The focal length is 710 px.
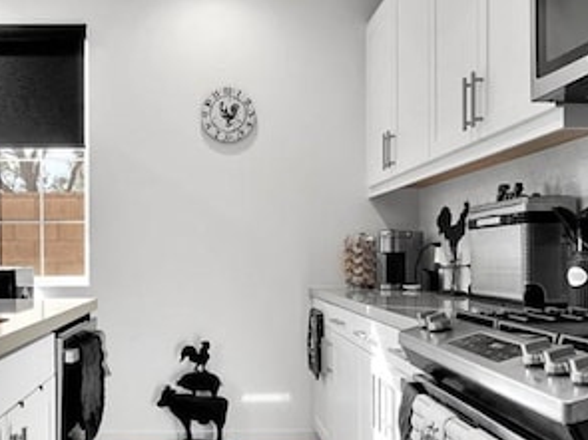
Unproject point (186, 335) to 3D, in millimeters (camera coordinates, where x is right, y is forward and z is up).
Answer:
(-628, 4076, -674)

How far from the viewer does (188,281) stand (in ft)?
13.5

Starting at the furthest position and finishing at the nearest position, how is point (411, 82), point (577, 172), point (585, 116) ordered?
1. point (411, 82)
2. point (577, 172)
3. point (585, 116)

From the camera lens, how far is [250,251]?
13.6 ft

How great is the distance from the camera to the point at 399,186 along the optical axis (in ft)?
11.9

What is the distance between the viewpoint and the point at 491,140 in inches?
96.9

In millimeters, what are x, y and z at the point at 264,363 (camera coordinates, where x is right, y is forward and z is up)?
(-176, 4106, -838)

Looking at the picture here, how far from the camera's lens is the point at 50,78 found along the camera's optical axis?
13.4 ft

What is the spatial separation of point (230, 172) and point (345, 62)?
92cm

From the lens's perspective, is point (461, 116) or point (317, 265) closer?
point (461, 116)

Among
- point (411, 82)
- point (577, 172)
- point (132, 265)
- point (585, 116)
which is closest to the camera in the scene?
point (585, 116)

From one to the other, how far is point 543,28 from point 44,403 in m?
1.66

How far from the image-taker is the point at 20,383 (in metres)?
1.68

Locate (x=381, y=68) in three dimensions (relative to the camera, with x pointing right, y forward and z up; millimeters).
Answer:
(443, 3830, 775)

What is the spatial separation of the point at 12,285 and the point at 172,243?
46.4 inches

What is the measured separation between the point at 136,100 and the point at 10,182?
35.4 inches

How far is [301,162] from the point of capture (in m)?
4.22

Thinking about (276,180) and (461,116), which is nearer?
(461,116)

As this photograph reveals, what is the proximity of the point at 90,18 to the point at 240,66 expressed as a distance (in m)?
0.91

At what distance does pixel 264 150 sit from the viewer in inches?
166

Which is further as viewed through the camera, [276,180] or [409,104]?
[276,180]

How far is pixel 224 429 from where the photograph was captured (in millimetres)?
4010

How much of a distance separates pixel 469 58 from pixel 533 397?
1731 millimetres
